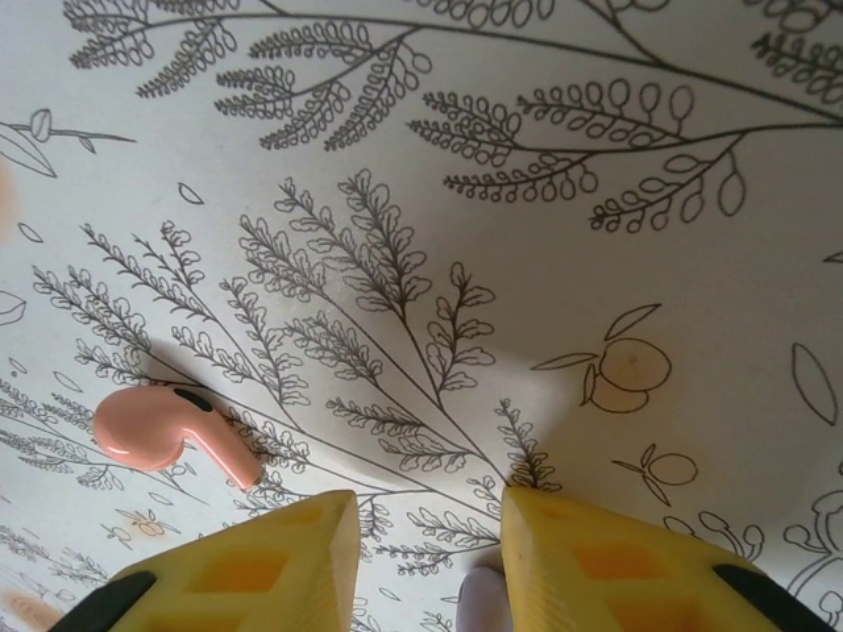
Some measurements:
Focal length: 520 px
Do you know how far the fingertips are from the pink bud at pixel [173, 432]? Give it in inches. Leave out the unit.
Answer: 2.0
